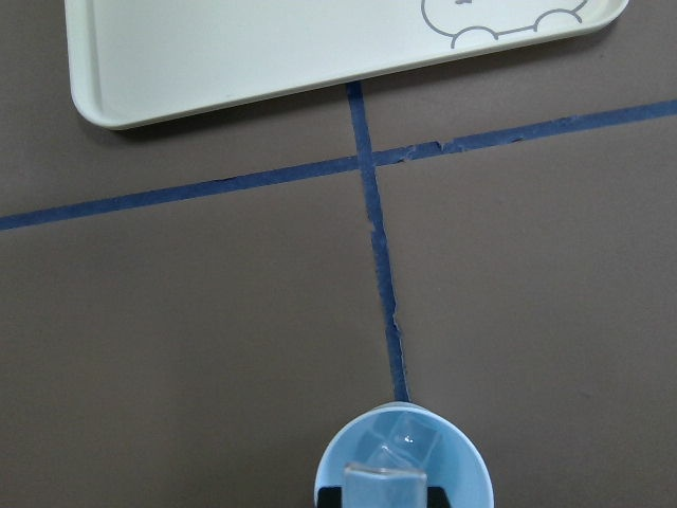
> Tell me how far into the scene the spot at <437, 210> sits, measured from the camera.
Estimated at 12.3 in.
> Would the spot at <367, 54> be more than 20 in from the camera in this shot?
Nope.
> What is the Euclidean distance between the spot at <580, 279> and the spot at <531, 95>?
~4.8 in
> How much is the distance from the spot at <302, 102> to the spot at <367, 54>?
~2.1 in
